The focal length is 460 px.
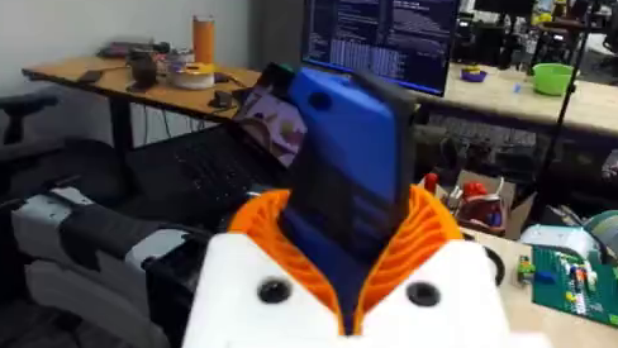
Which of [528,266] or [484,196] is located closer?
[528,266]

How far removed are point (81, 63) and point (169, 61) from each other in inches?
16.56

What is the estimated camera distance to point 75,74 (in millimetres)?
1851

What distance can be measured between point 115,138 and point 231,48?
1.130 meters

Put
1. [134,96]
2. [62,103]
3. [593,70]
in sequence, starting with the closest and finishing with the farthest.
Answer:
1. [134,96]
2. [62,103]
3. [593,70]

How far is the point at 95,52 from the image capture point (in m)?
2.286

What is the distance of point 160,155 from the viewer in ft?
3.359

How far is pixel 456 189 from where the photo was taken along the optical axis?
3.667 feet

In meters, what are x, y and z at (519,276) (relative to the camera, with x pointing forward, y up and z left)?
(0.715, -0.161, -0.331)

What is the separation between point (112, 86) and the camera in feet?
5.742

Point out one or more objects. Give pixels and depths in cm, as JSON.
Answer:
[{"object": "circuit board", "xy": [585, 281], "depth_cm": 70.8}, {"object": "monitor", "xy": [381, 24], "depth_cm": 144.0}]

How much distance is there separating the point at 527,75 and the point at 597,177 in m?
0.738

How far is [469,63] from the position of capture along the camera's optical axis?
2745 millimetres

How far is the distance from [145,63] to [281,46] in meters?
1.499

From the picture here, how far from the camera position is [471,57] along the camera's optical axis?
2771 mm

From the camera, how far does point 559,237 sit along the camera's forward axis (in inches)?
32.67

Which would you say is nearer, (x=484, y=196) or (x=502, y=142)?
(x=484, y=196)

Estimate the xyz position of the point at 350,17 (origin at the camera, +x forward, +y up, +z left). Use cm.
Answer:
(151.1, 51.9, -13.6)
